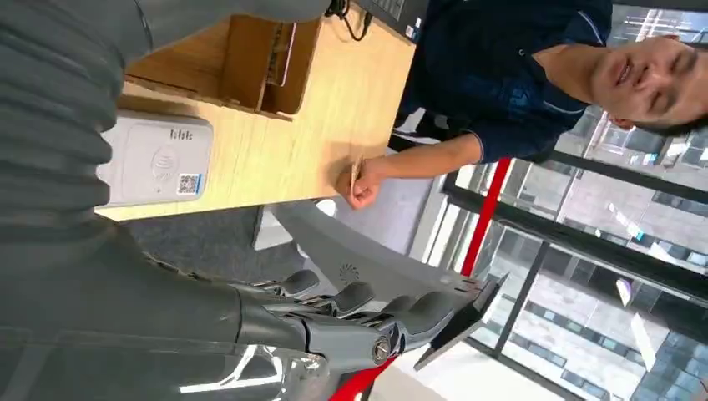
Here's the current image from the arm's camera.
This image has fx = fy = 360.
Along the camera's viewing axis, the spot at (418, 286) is 1.072m out.
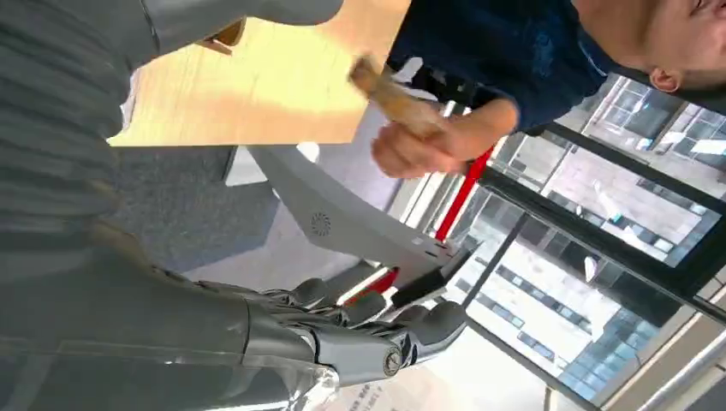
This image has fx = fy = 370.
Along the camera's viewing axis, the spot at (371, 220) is 1.154m out.
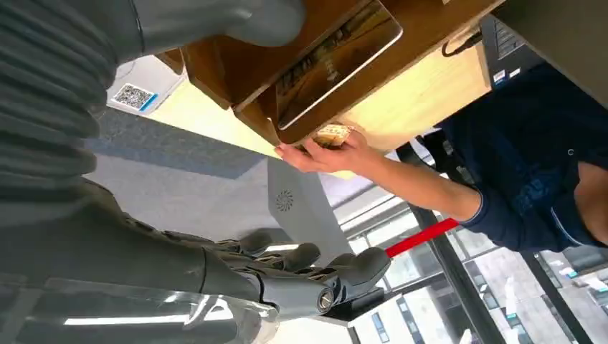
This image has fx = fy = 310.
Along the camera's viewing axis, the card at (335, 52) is 0.116m out.
